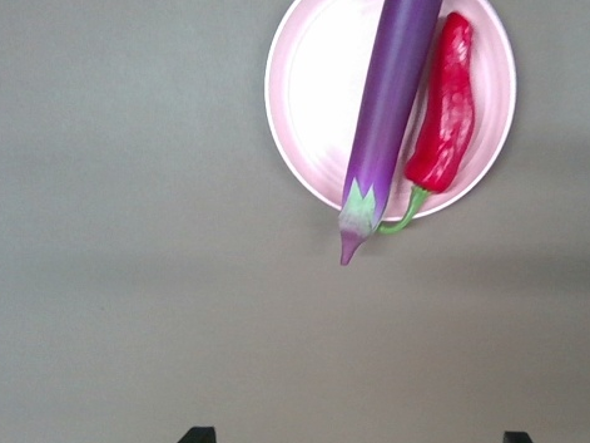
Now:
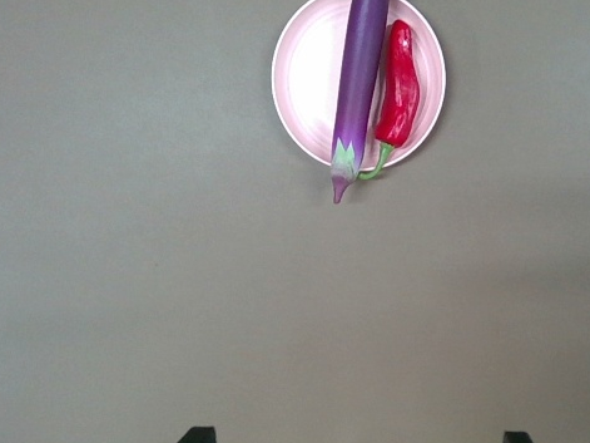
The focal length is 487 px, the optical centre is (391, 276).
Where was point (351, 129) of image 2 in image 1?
[373, 167]
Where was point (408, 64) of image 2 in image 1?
[463, 80]
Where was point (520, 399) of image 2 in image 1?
out of view
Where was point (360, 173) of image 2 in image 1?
[380, 226]
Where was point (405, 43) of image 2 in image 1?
[461, 48]
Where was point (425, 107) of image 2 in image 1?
[479, 138]
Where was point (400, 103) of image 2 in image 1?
[446, 135]
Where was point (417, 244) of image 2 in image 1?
[448, 317]
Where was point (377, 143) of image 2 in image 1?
[408, 183]
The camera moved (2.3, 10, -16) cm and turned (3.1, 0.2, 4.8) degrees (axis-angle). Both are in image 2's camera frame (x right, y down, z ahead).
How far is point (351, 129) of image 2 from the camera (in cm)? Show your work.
Match in image 1: (373, 167)
Lens distortion: small
With the camera's turn undone = (373, 167) rotated by (-3.1, -0.2, -4.8) degrees = (364, 196)
Disparity in y = 196 − 129 = 67 px
Pixels from centre = 196 − 276 = -80 px
Depth = (focal length × move down − pixels from centre × move ahead) ÷ disparity = (487 × 10 − (-80) × (-16)) ÷ 67 = (4870 − 1280) ÷ 67 = 3590 ÷ 67 = 53.6 cm
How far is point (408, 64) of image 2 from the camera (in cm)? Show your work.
Match in image 1: (463, 80)
Lens distortion: small
With the camera's turn undone = (463, 80) rotated by (-3.1, -0.2, -4.8) degrees = (445, 105)
Disparity in y = 105 − 64 = 41 px
Pixels from centre = 105 − 276 = -171 px
Depth = (focal length × move down − pixels from centre × move ahead) ÷ disparity = (487 × 10 − (-171) × (-16)) ÷ 41 = (4870 − 2736) ÷ 41 = 2134 ÷ 41 = 52.0 cm
